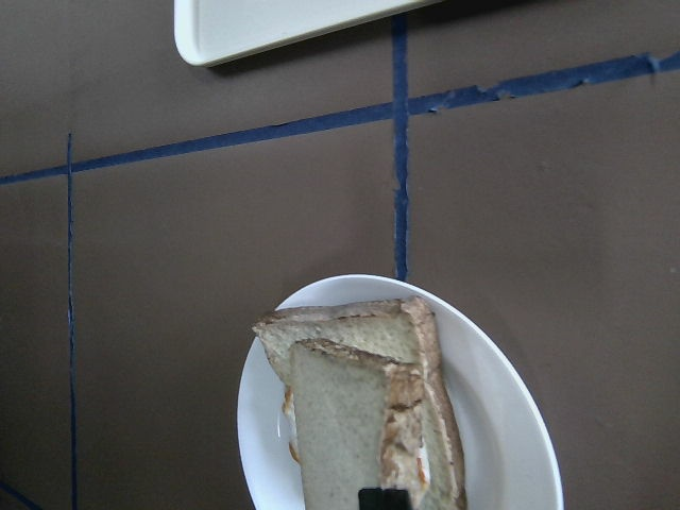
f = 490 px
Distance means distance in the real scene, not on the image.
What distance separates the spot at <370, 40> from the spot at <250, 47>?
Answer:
about 3.6 in
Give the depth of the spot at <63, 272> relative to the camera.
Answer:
about 20.8 in
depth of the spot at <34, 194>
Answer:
about 22.3 in
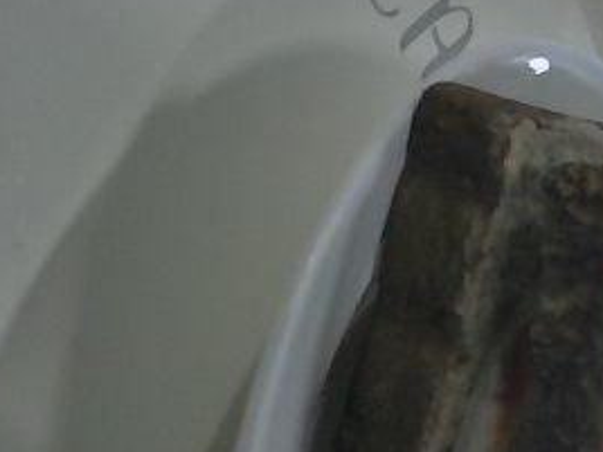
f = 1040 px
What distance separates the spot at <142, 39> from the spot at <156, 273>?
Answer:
about 1.5 in
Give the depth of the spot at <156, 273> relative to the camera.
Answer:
about 6.8 in
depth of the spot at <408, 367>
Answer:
about 6.7 in
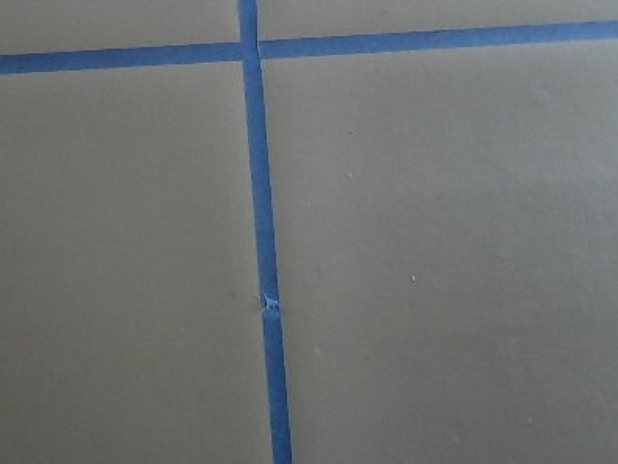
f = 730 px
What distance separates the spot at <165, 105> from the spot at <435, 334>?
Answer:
about 7.4 in
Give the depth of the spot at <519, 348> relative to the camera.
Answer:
about 15.7 in
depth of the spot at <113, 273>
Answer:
about 14.7 in
